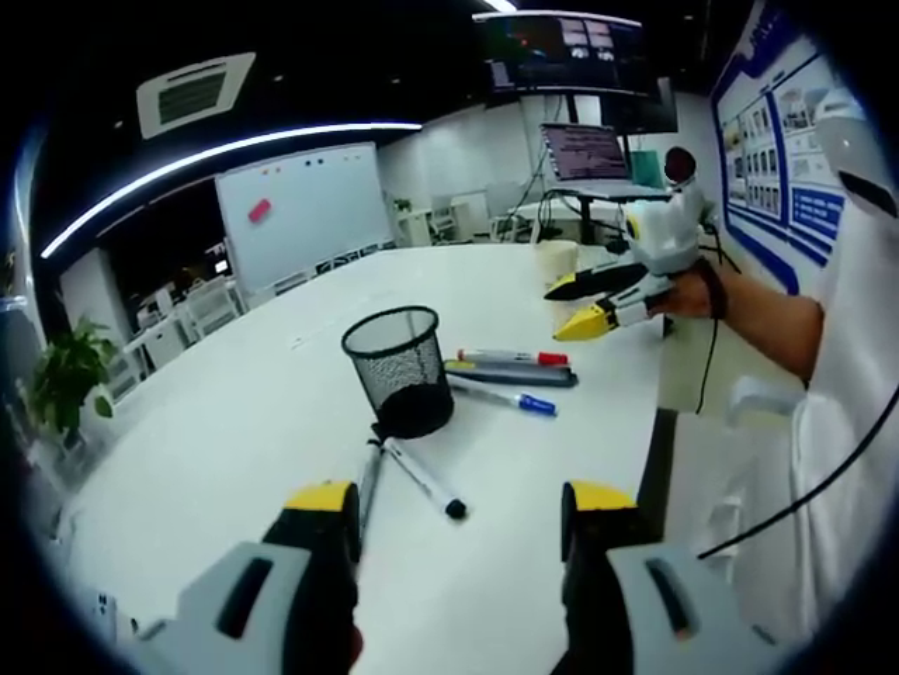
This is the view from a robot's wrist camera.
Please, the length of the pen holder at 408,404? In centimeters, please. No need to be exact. About 13cm, I think.
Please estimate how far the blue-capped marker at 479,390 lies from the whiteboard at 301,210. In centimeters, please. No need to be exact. Around 134cm.
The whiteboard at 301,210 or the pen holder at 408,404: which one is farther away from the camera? My answer is the whiteboard.
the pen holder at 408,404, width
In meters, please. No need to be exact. About 0.07m across.
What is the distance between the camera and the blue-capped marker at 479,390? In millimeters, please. Close to 296mm.
